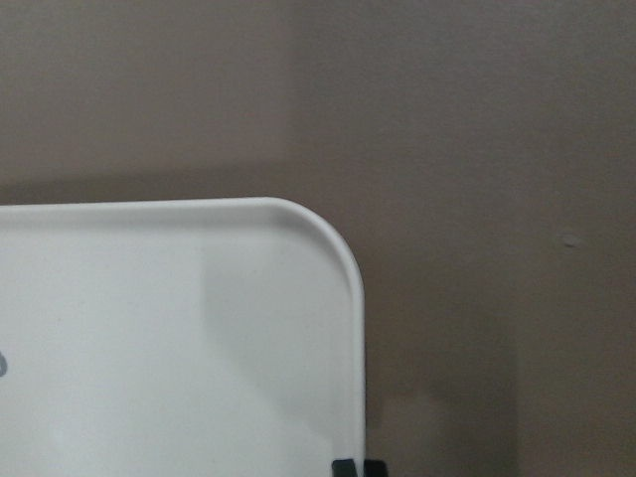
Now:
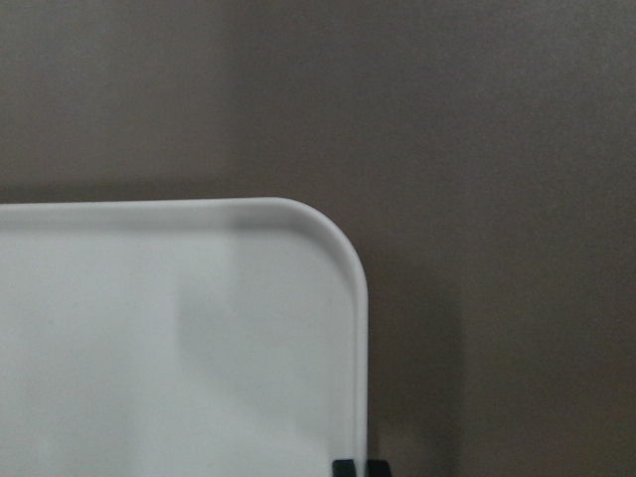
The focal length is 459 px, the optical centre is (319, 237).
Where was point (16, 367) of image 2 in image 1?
out of view
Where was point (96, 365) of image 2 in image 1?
out of view
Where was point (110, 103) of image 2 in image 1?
out of view
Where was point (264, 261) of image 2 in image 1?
out of view
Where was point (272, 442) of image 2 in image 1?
out of view
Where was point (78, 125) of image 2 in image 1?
out of view
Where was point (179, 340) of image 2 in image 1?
out of view
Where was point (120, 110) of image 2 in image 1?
out of view
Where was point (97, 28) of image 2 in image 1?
out of view
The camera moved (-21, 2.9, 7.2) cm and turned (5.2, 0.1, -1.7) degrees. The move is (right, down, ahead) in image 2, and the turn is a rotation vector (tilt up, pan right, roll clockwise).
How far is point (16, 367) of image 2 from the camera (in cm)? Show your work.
Match in image 1: out of view, so can't triangulate
Estimated depth: about 20.6 cm
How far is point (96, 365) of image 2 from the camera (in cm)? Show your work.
Match in image 1: out of view, so can't triangulate
Estimated depth: about 19.7 cm
